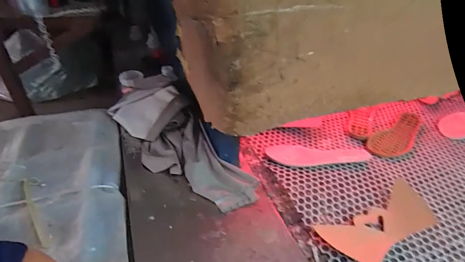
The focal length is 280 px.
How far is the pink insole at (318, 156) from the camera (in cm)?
64.0
